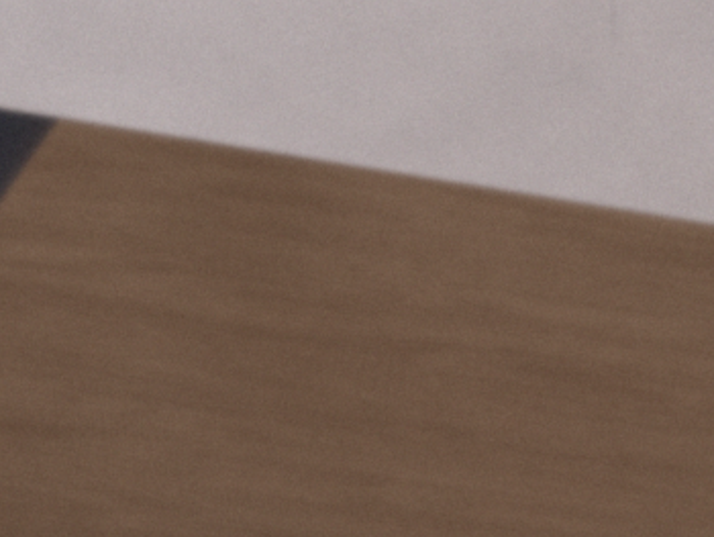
(1) Now find how far the surface at (443,462) is from the surface at (631,99). Give it in centimeters.
Solution: 141 cm
(2) Where along the depth axis is the surface at (151,401), counting from the camera, in centimeters?
Solution: 165 cm
(3) Based on this photo, what's the distance between the surface at (398,152) and the surface at (151,401), in centimeters?
Solution: 140 cm
(4) camera to the surface at (398,152) distance pls
Give it in centimeters.
Solution: 31 cm
